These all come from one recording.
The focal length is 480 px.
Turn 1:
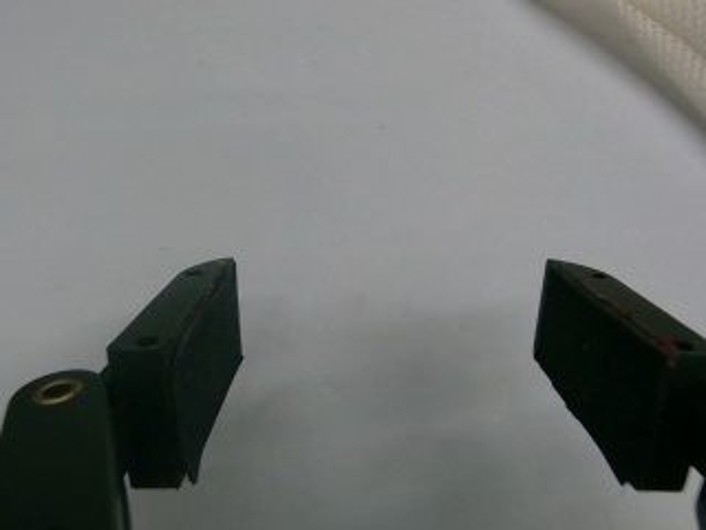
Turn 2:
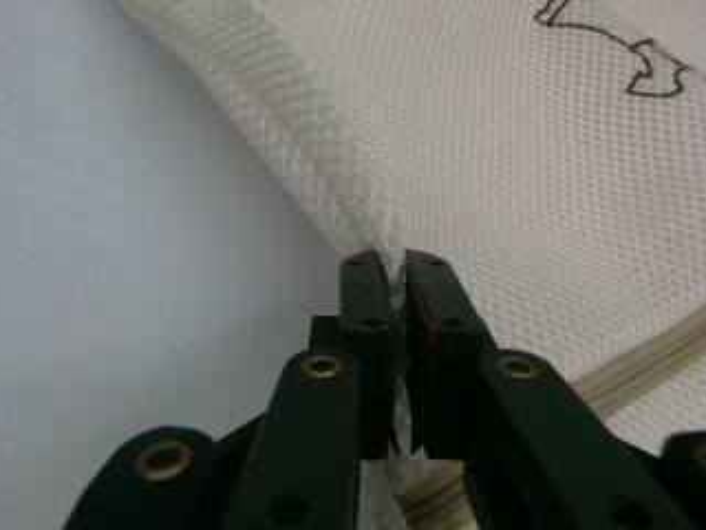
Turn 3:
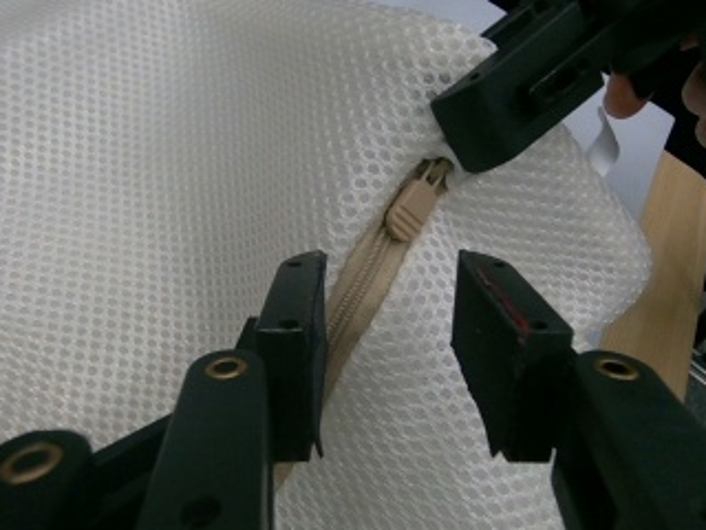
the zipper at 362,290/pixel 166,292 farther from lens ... Pixel 166,292.
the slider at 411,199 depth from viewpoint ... 13.5 centimeters.
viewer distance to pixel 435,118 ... 12.8 centimeters.
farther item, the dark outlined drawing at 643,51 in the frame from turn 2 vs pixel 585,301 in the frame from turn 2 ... The dark outlined drawing at 643,51 in the frame from turn 2.
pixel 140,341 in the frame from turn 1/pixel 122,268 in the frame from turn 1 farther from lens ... Pixel 122,268 in the frame from turn 1.
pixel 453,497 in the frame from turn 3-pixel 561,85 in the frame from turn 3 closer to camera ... Pixel 561,85 in the frame from turn 3.
